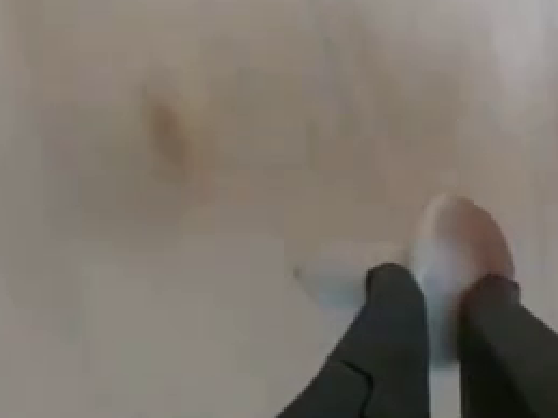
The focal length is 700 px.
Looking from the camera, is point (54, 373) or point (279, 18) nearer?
point (279, 18)

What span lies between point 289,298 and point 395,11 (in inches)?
2.54

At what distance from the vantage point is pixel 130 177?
0.150 meters

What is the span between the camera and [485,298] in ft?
0.303

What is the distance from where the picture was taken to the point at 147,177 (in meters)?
0.149

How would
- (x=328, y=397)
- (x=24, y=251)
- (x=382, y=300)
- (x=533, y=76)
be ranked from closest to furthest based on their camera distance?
(x=328, y=397) → (x=382, y=300) → (x=533, y=76) → (x=24, y=251)

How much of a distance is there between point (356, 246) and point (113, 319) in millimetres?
55

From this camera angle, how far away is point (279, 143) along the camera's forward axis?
0.474 ft

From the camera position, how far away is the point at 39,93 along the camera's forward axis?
0.482 ft

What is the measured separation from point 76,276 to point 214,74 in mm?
53

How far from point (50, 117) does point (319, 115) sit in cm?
5.4

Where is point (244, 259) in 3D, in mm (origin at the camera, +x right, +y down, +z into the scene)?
(-7, 11, 152)

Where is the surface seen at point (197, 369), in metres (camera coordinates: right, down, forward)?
(-0.017, 0.035, 0.160)

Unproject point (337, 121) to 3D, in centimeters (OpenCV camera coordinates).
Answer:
(1.2, -1.8, 14.2)

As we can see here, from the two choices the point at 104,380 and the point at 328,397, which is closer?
the point at 328,397

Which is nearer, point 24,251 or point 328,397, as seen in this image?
point 328,397

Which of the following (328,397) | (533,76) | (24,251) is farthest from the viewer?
(24,251)

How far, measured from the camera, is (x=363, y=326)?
0.084m

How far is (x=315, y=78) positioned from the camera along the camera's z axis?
0.459 ft

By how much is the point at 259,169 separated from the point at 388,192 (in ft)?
0.089

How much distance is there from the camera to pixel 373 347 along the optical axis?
0.078 m

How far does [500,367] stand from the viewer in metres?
0.074
